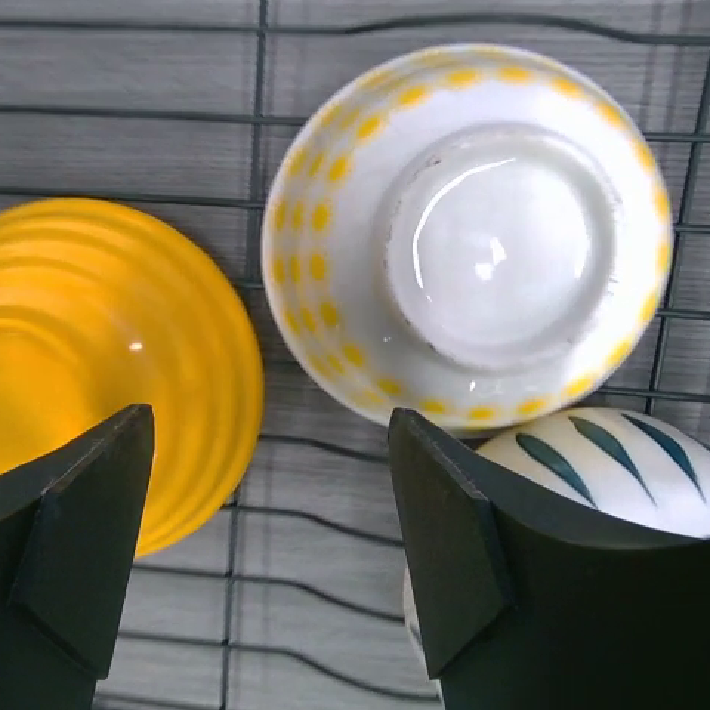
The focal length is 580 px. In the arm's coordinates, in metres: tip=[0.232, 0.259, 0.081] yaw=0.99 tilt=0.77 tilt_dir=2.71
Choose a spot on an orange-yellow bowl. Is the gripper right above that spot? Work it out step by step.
Orange-yellow bowl: pixel (67, 311)
Going straight down, the gripper lands at: (296, 382)
Gap right in the image: about -0.060 m
Gap up in the image: about 0.028 m
Image right, in the arm's axes = (cos(yaw), sin(yaw)) = (cos(0.99), sin(0.99)) = (0.549, 0.836)
Image up, in the arm's axes = (-sin(yaw), cos(yaw)) = (-0.836, 0.549)
Move = gap right * image right + gap up * image up = -0.060 * (0.549, 0.836) + 0.028 * (-0.836, 0.549) = (-0.056, -0.035) m
New position = tip + move = (0.232, 0.259) + (-0.056, -0.035) = (0.176, 0.224) m
Distance to move = sqrt((-0.056)^2 + (-0.035)^2) = 0.066 m
Lined up (within 0.02 m)? 0.066 >= 0.02, so no
